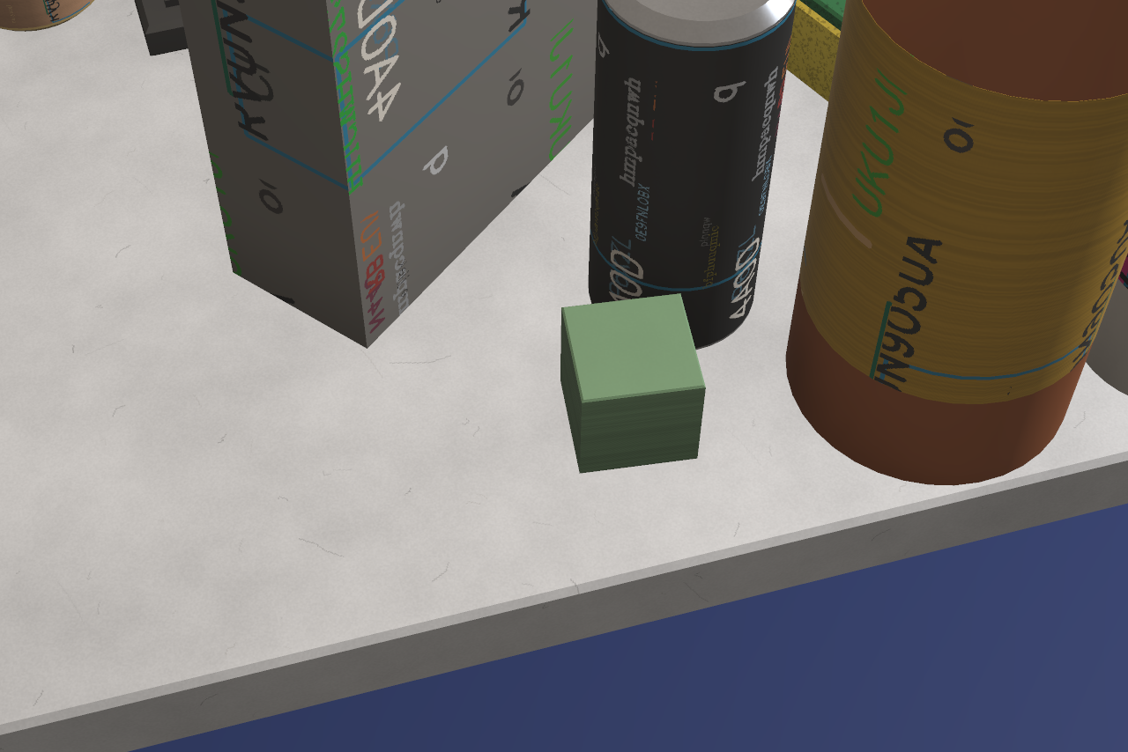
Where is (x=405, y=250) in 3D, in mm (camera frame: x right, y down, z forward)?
(-49, -39, 558)

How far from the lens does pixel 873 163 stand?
0.46 meters

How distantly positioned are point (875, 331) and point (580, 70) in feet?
0.53

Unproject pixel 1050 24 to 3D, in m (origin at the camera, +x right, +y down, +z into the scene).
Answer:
(0.107, -0.078, 0.399)

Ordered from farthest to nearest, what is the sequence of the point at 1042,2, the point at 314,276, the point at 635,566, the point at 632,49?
the point at 314,276 → the point at 635,566 → the point at 632,49 → the point at 1042,2

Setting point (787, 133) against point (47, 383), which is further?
point (787, 133)

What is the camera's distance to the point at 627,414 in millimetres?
519

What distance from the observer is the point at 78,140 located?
2.045 ft

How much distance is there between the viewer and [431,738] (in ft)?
3.85

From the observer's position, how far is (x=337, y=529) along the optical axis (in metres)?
0.53

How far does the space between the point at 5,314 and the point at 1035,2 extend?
339 mm

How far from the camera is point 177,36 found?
25.38 inches

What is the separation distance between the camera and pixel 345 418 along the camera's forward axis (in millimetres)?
551

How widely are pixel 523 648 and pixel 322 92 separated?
0.561 ft

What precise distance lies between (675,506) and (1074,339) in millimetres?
123

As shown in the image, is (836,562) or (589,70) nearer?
(836,562)

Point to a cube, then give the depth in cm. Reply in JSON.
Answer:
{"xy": [631, 382], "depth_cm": 51.5}

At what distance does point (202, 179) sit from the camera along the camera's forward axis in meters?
0.61
